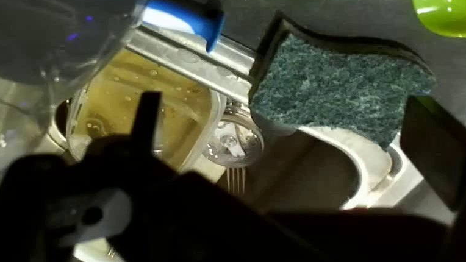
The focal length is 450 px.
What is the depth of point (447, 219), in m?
0.394
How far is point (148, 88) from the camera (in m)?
0.506
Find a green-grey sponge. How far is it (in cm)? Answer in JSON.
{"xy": [338, 81], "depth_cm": 31.5}
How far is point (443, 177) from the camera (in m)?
0.135
